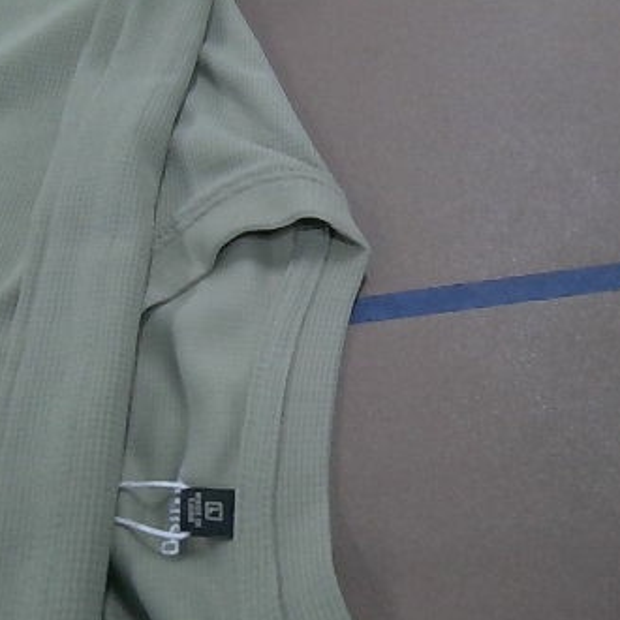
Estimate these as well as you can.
depth from camera for the small black neck label seen at 207,508
238 mm
Does the small black neck label seen at 207,508 measure less than 40 mm from side to side?
Yep
